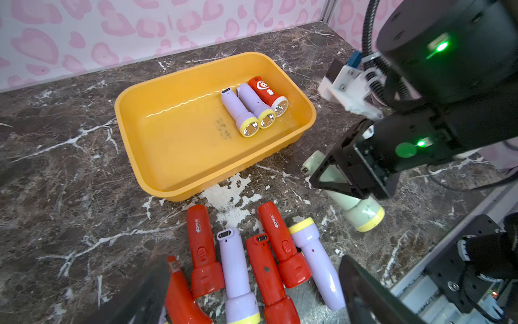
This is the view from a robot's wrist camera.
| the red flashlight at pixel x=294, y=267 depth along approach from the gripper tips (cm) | 10.8 |
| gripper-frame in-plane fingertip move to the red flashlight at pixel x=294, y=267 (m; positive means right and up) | (+0.059, -0.161) |
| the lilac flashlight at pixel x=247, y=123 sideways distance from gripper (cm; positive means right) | -1.3 |
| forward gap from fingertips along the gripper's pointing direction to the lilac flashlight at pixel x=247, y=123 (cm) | 30.3 |
